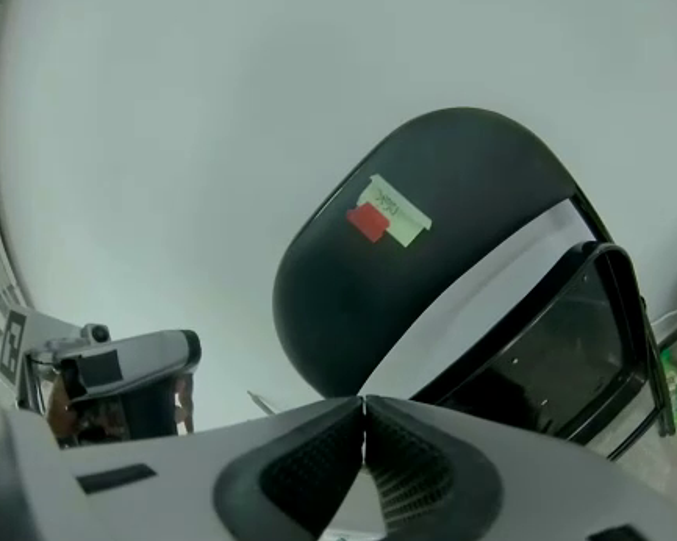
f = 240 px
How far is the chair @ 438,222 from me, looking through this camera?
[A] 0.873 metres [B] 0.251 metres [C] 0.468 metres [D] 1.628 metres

[B]

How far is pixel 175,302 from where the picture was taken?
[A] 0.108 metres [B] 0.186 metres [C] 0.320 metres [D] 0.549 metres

[D]

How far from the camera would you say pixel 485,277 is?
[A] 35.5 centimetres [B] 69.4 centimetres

[A]

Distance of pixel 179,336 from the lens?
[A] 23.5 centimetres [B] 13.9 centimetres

[B]

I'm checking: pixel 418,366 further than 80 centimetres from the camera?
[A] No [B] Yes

[A]

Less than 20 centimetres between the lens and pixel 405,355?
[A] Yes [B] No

[B]

